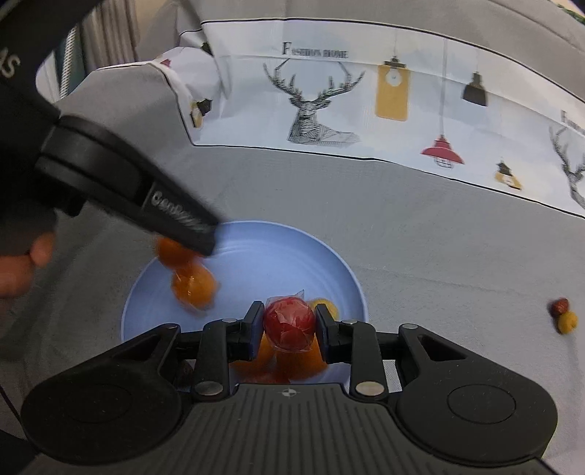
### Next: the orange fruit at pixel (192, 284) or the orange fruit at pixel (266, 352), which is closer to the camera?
The orange fruit at pixel (266, 352)

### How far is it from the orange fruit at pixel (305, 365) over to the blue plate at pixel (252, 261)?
About 12 cm

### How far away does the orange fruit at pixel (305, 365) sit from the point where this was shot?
About 17 cm

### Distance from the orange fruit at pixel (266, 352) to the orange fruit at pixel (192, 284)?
About 8 cm

